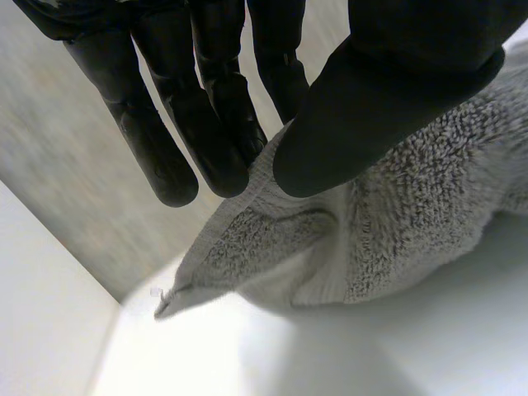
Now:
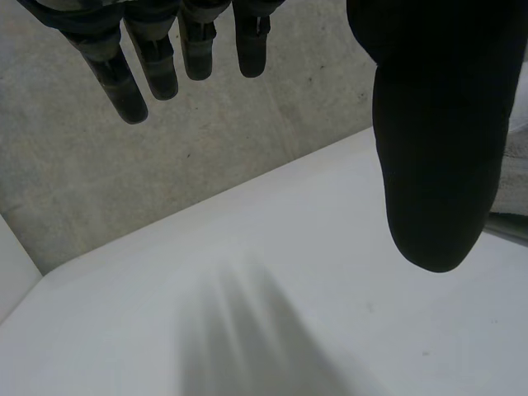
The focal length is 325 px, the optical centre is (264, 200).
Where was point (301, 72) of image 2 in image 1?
[323, 56]
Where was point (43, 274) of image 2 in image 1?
[119, 302]
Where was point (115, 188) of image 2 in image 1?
[169, 208]
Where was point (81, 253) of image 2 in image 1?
[149, 277]
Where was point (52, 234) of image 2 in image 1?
[120, 264]
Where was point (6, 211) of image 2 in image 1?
[75, 251]
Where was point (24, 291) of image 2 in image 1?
[109, 322]
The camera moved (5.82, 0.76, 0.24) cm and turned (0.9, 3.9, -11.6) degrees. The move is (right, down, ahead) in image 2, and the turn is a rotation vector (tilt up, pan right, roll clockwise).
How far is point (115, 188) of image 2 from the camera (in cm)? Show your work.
Match in image 1: (169, 208)
Lens distortion: small
With the camera's turn undone = (169, 208) rotated by (-0.9, -3.9, 11.6) degrees = (144, 191)
Shift in x = 144 - 115 = 29 px
Pixels from centre = 144 - 264 = -120 px
Depth = (focal length * move right - pixels from centre * move ahead) / shift = (325 * 5.82 - (-120) * 0.24) / 29 = (1891.5 - (-28.8)) / 29 = 1920.3 / 29 = 66.2 cm
